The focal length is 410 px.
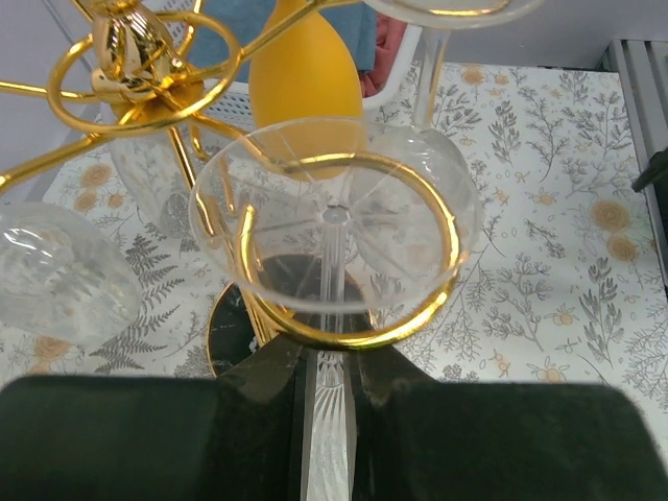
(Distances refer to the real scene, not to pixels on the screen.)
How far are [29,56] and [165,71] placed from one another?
0.531 m

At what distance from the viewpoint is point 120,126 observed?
129 millimetres

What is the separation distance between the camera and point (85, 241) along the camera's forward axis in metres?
0.233

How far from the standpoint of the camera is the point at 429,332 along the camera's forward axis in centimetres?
38.4

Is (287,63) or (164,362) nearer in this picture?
(287,63)

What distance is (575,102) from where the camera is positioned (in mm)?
514

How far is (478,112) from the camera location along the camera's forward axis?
0.518 meters

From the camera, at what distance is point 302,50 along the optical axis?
231mm

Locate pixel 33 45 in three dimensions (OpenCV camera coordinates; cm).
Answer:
(-38.5, -26.8, 51.1)

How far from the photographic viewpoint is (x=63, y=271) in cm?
22.3

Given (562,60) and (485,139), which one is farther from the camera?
(562,60)

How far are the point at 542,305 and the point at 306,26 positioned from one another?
32.2cm

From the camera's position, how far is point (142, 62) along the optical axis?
5.20 inches

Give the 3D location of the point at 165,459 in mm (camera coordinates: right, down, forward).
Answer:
(-13, 16, 31)

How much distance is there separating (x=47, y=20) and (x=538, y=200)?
655mm

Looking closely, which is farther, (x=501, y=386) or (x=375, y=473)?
(x=375, y=473)

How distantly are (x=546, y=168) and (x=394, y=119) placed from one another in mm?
193

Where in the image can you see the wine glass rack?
[451, 235]
